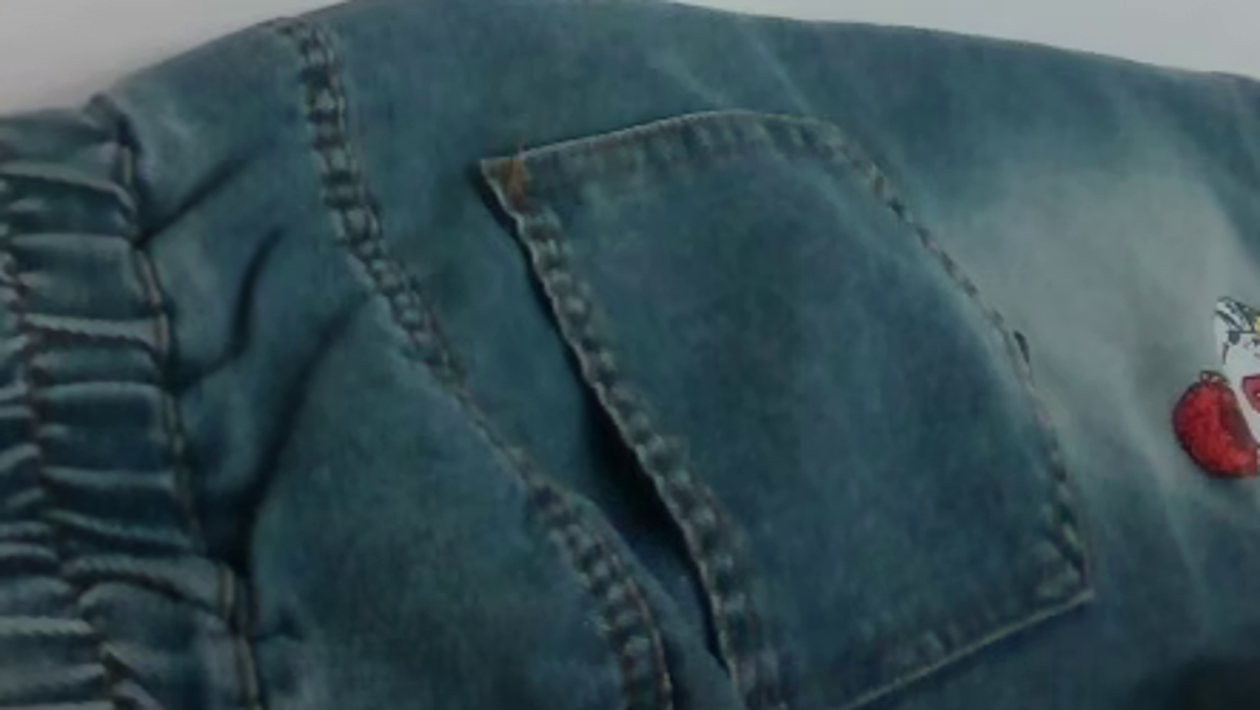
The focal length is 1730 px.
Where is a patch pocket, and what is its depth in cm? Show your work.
Position in the image: (808, 377)
Edges: (680, 117), (951, 663)
Size in pixels = √((951 - 680)² + (663 - 117)²) = 610 px
Physical size ≈ 12.0 cm
Depth = focal length × physical size / size in pixels = 1730 × 12.0 / 610 = 34.0 cm
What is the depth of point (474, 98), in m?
0.34
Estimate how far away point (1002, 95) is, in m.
0.44
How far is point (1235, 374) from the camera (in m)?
0.43
